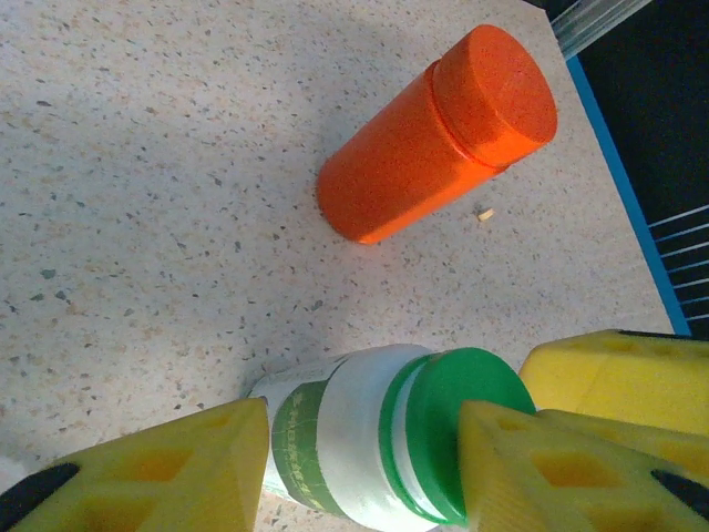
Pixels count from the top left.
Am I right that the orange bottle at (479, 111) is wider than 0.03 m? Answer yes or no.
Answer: Yes
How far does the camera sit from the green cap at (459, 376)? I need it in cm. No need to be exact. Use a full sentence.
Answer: In camera coordinates, the green cap at (459, 376) has a depth of 10 cm.
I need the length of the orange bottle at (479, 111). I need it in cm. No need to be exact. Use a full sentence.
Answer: The estimate for the length of the orange bottle at (479, 111) is 11 cm.
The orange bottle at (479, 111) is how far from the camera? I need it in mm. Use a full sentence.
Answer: From the lens, the orange bottle at (479, 111) is about 148 mm away.
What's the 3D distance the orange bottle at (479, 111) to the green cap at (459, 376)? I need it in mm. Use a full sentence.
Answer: A straight line from the orange bottle at (479, 111) to the green cap at (459, 376) would be 94 mm long.
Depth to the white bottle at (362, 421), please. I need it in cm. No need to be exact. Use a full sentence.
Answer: Relative to the camera, the white bottle at (362, 421) sits at a depth of 11 cm.
